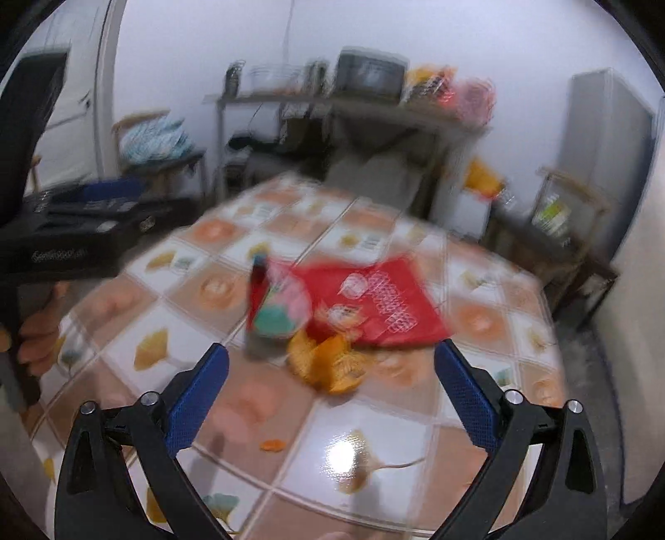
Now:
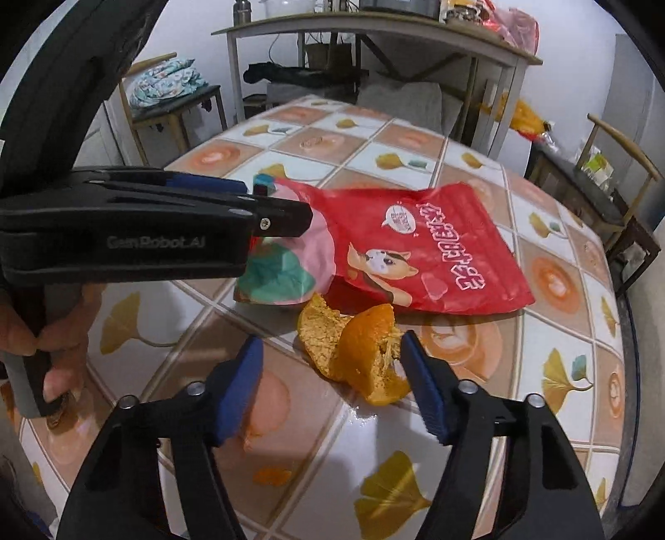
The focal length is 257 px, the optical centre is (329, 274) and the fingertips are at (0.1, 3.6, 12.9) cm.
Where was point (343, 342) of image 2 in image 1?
[315, 355]
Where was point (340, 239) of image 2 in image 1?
[312, 300]
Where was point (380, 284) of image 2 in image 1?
[338, 327]
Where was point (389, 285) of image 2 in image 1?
[344, 328]
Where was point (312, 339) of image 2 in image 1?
[297, 358]
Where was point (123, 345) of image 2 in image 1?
[155, 364]
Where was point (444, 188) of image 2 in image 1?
[387, 263]
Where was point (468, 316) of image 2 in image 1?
[400, 347]
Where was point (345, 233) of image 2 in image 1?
[315, 296]
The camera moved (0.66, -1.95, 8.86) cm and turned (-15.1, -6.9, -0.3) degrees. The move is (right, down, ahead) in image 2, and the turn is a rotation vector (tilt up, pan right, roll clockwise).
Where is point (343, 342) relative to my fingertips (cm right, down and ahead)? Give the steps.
In image 1: (315, 355)
Lens distortion: small
With the camera's turn undone = (315, 355) rotated by (15.1, 6.9, 0.3) degrees = (346, 285)
Parallax in y = 285 - 342 = -57 px
Pixels from centre = 285 - 274 = 11 px
Depth = (focal length * move down - pixels from centre * move ahead) / parallax = (257 * (-1.95) - 11 * 8.86) / (-57) = (-501.15 - 97.46) / (-57) = -598.61 / (-57) = 10.5 cm
Right of the camera = (x - centre x) * depth / focal length = (343 - 329) * 10.5 / 257 = 0.6 cm
Down from the camera = (y - centre y) * depth / focal length = (342 - 274) * 10.5 / 257 = 2.8 cm
Offset = (right, down, depth) - fingertips = (0.6, 2.8, 10.5) - (0.1, 3.6, 12.9) = (0.5, -0.8, -2.4) cm
Would closing now pinch that exact spot? maybe
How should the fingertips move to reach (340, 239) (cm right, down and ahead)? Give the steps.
In image 1: (312, 300)
Lens distortion: small
With the camera's turn undone = (312, 300) rotated by (15.1, 6.9, 0.3) degrees = (343, 232)
Parallax in y = 232 - 239 = -7 px, too small to triangulate
Depth by eye ~ 16.5 cm
Right of the camera = (x - centre x) * depth / focal length = (340 - 329) * 16.5 / 257 = 0.7 cm
Down from the camera = (y - centre y) * depth / focal length = (239 - 274) * 16.5 / 257 = -2.2 cm
Offset = (right, down, depth) - fingertips = (0.7, -2.2, 16.5) - (0.1, 3.6, 12.9) = (0.6, -5.8, 3.6) cm
Would closing now pinch that exact spot? no
